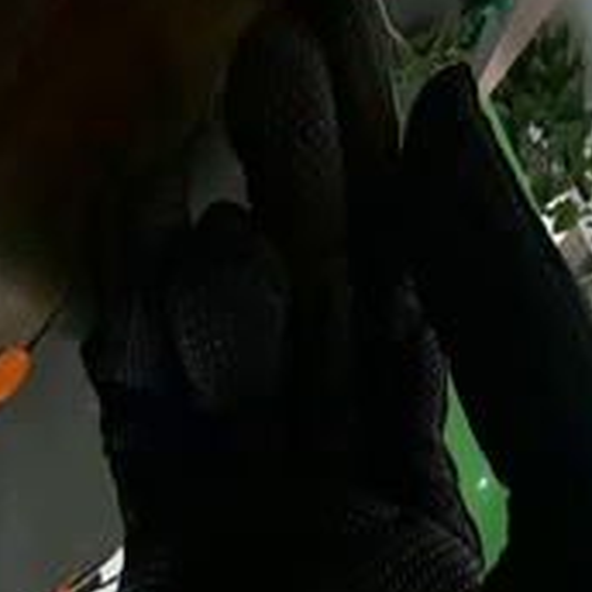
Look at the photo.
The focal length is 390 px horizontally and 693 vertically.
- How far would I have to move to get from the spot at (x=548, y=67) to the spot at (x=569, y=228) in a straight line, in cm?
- 68.1 cm
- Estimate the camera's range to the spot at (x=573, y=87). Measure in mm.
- 2641 mm
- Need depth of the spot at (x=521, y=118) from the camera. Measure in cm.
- 271.7 cm
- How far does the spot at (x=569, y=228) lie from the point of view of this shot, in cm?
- 281.8 cm
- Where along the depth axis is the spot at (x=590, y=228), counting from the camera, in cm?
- 289.2 cm
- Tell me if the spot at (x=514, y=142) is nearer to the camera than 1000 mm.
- no
